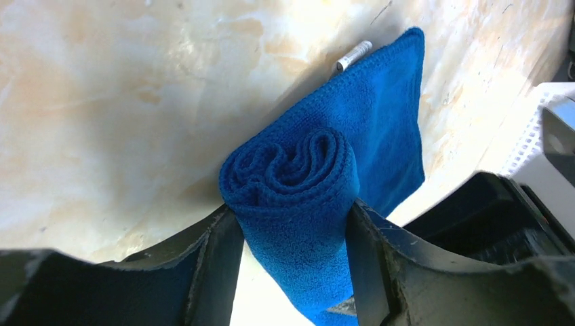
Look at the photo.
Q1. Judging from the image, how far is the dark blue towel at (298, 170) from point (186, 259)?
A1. 2.7 in

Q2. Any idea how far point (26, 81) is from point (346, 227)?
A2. 4.8 in

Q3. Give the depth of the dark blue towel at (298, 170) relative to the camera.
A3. 5.1 in

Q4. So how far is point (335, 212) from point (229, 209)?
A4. 1.8 in

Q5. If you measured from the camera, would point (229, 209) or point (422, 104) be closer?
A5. Point (229, 209)

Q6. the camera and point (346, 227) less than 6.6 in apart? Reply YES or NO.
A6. YES

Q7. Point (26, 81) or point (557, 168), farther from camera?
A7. Point (557, 168)

